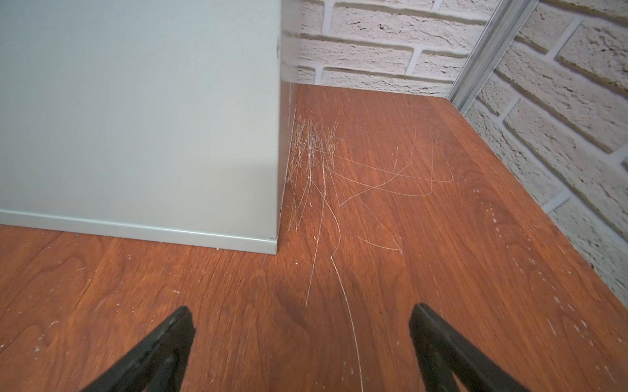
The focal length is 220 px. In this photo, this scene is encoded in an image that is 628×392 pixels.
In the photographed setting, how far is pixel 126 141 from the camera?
11.6 centimetres

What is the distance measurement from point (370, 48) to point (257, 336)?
0.442 meters

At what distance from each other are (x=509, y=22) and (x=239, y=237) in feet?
1.625

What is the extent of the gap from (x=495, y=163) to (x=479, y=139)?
0.054 meters

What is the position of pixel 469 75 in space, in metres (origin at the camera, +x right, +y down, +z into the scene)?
(0.309, -0.199, 0.403)

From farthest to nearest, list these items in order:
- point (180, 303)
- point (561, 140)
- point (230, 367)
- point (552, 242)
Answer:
1. point (561, 140)
2. point (552, 242)
3. point (180, 303)
4. point (230, 367)

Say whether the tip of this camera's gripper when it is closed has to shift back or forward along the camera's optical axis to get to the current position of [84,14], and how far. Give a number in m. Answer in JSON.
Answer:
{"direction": "back", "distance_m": 0.017}

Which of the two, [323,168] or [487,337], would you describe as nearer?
[487,337]

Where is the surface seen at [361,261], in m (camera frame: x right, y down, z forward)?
(0.054, 0.058, 0.195)

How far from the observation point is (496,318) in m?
0.176

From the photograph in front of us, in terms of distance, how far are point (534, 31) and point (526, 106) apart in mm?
102

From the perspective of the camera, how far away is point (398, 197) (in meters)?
0.249

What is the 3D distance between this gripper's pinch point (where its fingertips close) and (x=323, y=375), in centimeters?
8.0

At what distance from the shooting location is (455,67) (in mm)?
419

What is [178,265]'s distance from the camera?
17.8 cm

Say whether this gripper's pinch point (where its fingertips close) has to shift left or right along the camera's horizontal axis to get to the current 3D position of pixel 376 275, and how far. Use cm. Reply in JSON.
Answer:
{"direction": "right", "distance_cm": 6.6}

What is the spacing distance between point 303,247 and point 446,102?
399mm

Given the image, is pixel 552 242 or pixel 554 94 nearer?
pixel 552 242

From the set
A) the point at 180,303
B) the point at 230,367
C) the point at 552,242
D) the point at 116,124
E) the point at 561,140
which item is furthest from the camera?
the point at 561,140

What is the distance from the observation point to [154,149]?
0.389 ft

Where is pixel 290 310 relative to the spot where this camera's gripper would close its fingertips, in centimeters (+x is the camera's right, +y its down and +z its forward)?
(-0.6, 3.3, 7.1)

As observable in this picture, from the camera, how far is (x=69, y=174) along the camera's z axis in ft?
0.451

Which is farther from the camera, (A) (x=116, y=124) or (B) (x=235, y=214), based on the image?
(B) (x=235, y=214)

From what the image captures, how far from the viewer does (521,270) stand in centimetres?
20.5

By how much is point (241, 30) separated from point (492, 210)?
304mm

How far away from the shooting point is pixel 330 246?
201 mm

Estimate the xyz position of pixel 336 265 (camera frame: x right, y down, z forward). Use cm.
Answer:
(3.0, 6.0, 19.0)
